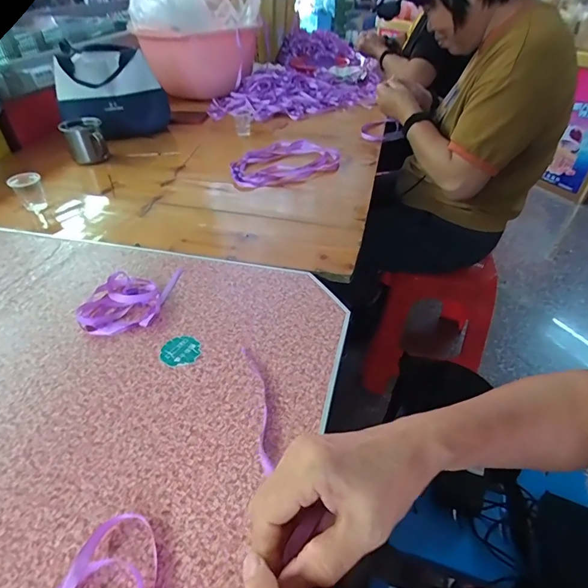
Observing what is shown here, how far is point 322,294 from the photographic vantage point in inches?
20.55

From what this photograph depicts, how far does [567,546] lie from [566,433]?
1.357 feet

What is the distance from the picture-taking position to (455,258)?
95.6cm

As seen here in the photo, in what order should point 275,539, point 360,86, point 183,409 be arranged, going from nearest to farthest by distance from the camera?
1. point 275,539
2. point 183,409
3. point 360,86

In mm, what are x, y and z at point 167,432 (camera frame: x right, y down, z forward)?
(-122, 134, 378)

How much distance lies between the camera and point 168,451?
0.363 meters

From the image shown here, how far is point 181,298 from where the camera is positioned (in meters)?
0.525

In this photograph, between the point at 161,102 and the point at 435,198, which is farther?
the point at 161,102

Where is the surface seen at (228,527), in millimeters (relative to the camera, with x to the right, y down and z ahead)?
(-53, 188, 315)

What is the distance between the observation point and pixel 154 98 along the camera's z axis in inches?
37.89

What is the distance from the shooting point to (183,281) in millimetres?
550

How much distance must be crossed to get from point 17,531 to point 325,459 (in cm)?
26.7

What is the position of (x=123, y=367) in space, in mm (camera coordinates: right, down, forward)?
(-190, 82, 437)

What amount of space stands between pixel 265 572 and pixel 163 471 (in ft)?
0.542

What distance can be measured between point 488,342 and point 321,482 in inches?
50.75

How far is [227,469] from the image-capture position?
350 mm

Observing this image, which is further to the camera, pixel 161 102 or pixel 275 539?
pixel 161 102

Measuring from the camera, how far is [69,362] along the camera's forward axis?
1.453ft

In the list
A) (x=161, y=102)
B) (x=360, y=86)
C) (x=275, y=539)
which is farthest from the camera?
(x=360, y=86)

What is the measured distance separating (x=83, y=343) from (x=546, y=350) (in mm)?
1425

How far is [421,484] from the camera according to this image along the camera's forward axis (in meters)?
0.252

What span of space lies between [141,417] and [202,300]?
17.6 centimetres

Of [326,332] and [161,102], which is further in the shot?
[161,102]
